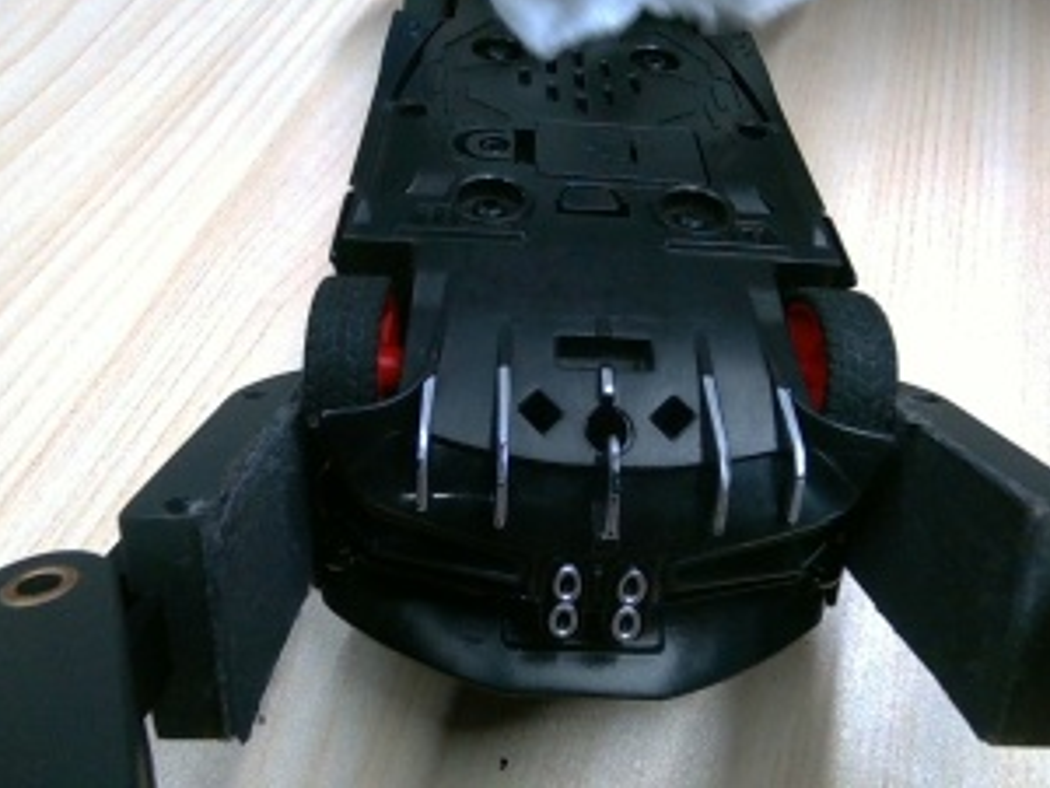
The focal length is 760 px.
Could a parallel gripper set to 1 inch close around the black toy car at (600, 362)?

No

